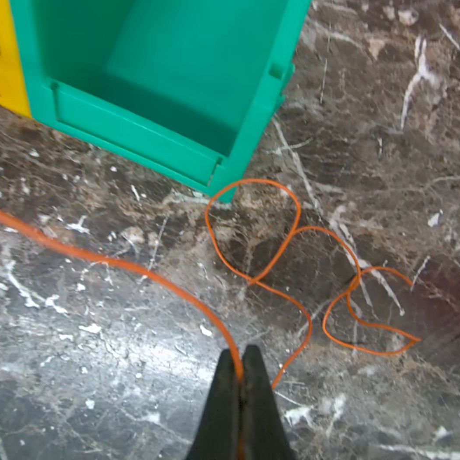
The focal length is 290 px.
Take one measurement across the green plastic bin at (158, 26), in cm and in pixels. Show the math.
Actual span ≈ 12.9 cm
Edge pixels: (22, 65), (292, 65)
Span in pixels = 292 - 22 = 270 px
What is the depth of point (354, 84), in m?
0.219
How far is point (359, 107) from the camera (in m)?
0.218
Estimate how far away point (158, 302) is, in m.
0.194
